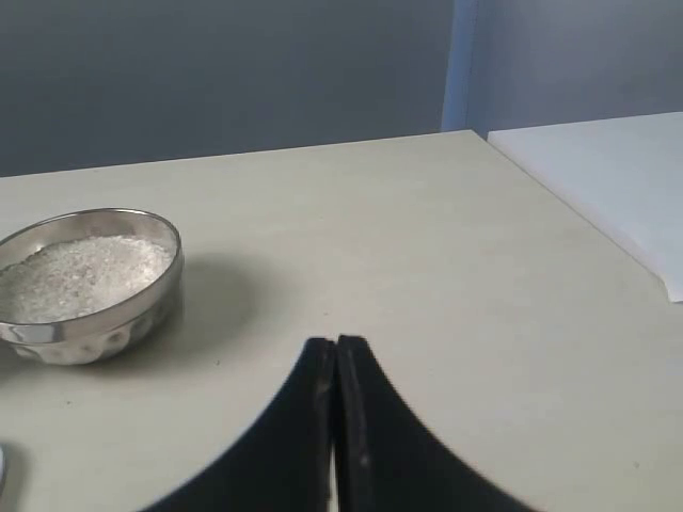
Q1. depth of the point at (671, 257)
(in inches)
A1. approximately 18.3 in

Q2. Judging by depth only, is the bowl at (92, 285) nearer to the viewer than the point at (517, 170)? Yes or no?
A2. yes

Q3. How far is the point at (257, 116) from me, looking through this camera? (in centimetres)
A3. approximately 91.8 cm

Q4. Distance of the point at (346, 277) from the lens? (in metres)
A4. approximately 0.454 m

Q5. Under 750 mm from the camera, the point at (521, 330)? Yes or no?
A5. yes

